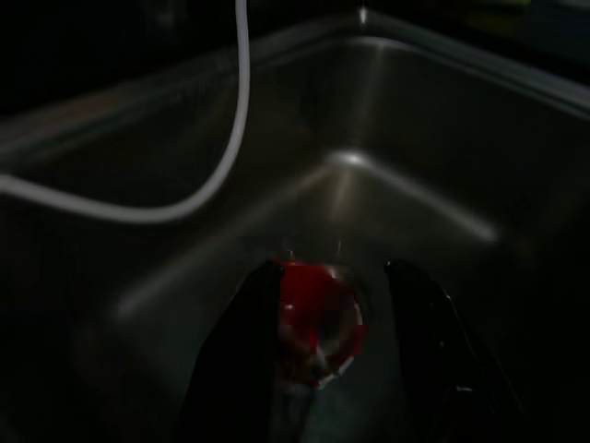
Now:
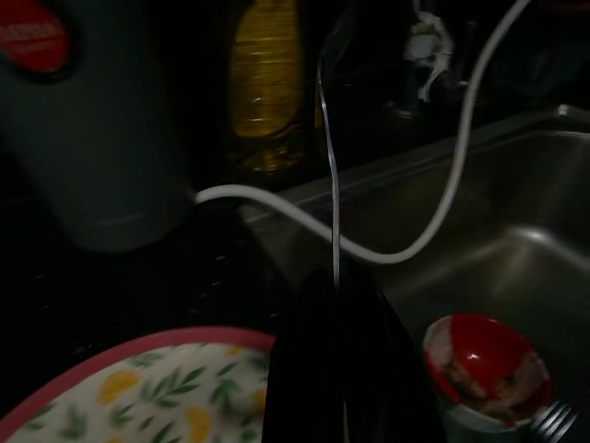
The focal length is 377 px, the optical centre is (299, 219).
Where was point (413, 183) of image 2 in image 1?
[187, 110]
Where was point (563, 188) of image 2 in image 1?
[374, 104]
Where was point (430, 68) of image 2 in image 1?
out of view
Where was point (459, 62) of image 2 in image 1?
out of view
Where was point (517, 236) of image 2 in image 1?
[337, 162]
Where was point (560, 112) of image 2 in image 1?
[361, 16]
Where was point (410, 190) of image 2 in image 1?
[186, 120]
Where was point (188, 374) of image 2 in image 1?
out of view
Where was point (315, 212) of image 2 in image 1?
[16, 167]
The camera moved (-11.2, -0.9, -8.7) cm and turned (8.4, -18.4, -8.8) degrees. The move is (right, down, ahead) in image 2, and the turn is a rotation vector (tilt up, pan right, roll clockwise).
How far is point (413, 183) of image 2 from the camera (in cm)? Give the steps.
Match in image 1: (187, 110)
Lens distortion: small
With the camera's turn undone = (187, 110) rotated by (-8.4, 18.4, 8.8) degrees = (325, 165)
Parallax in x = 325 - 413 = -88 px
Pixels from centre = 325 - 299 = 26 px
Depth = (focal length · move right - pixels from centre · move ahead) / parallax = (377 · (-11.2) - 26 · (-8.7)) / (-88) = (-4222.4 - (-226.2)) / (-88) = -3996.2 / (-88) = 45.4 cm
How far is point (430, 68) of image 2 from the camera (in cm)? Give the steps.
Match in image 1: out of view, so can't triangulate
Depth by eye ≈ 41.5 cm
